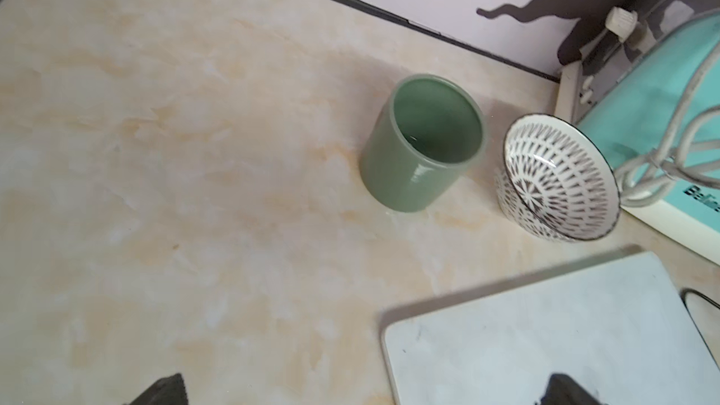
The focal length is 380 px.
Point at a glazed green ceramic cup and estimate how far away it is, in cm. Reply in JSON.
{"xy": [427, 138], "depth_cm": 32.8}
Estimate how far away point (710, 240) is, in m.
0.361
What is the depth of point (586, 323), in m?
0.314
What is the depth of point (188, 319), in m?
0.242
